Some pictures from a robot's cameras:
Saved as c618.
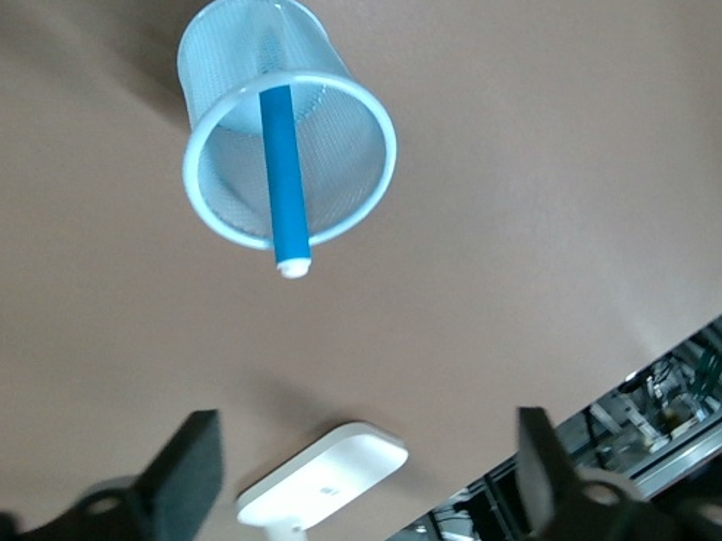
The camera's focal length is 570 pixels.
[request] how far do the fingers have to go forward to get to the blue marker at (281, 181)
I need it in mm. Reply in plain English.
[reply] 94 millimetres along the approach axis.
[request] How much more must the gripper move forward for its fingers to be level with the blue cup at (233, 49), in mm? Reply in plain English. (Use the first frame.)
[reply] Estimated 94 millimetres.
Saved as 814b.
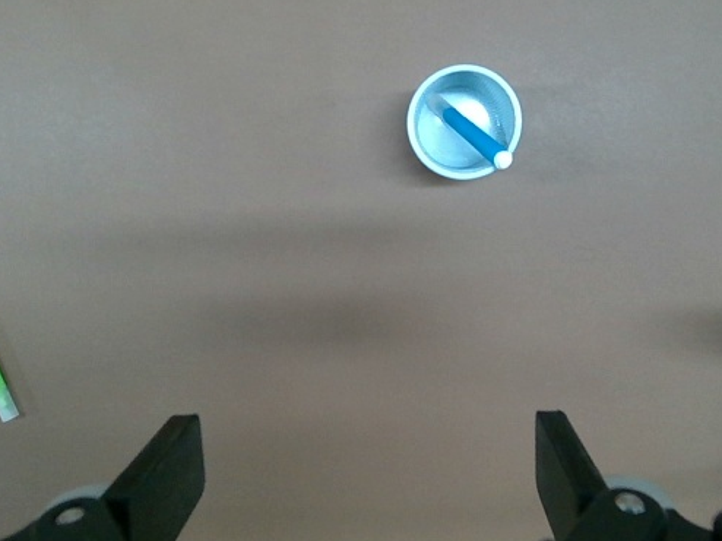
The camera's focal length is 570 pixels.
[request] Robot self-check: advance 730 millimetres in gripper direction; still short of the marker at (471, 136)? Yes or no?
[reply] no
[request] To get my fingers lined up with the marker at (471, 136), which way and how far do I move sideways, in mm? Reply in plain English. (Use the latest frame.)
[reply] It's 66 millimetres right.
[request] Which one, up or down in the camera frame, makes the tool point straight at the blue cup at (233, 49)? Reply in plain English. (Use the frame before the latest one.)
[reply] The answer is up.
